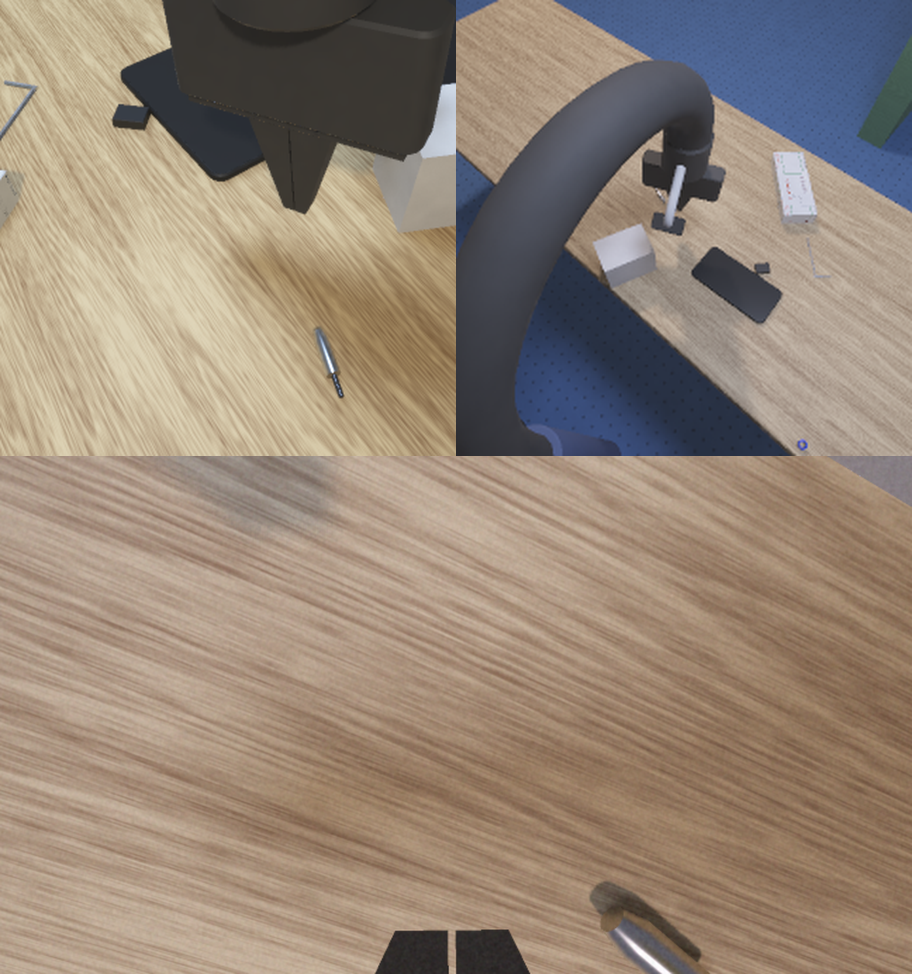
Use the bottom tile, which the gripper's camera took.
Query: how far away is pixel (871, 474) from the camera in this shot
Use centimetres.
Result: Depth: 11.6 centimetres.
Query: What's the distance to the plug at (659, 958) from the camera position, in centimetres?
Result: Close to 19.7 centimetres.
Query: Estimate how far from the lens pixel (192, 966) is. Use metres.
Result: Close to 0.196 metres.
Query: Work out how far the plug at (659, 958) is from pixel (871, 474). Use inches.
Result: Best guess: 4.4 inches.
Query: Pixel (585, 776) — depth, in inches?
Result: Estimated at 7.2 inches.
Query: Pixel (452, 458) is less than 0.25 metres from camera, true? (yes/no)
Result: Yes
